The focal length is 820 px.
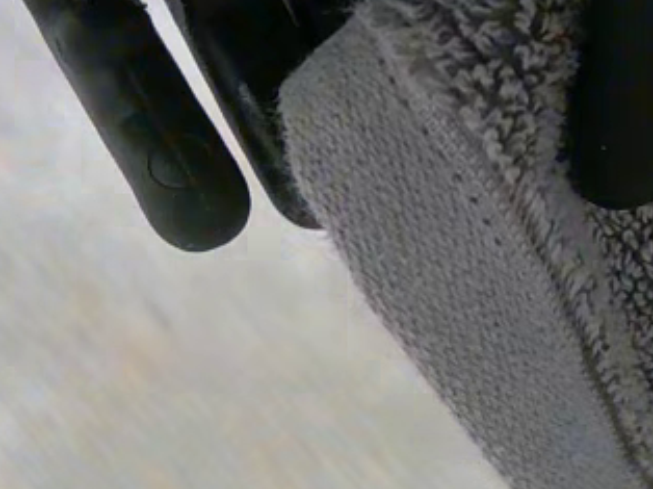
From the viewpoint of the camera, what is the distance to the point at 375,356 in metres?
0.574

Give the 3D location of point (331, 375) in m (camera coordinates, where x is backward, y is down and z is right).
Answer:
(-0.579, 0.092, 0.005)

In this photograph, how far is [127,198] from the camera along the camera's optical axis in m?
0.668

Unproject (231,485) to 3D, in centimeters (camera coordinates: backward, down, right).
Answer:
(-57.3, 16.6, -6.4)

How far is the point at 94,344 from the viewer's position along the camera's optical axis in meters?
0.636

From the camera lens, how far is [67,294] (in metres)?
0.655

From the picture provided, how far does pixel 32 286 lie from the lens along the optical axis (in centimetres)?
66.6

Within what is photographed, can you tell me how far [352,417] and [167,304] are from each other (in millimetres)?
168

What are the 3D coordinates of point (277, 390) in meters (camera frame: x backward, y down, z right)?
(-0.586, 0.103, -0.033)

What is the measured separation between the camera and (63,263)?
66.5 cm

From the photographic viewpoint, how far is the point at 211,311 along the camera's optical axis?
61.9 centimetres

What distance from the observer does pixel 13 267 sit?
676 mm

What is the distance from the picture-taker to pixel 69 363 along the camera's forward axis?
0.636 m
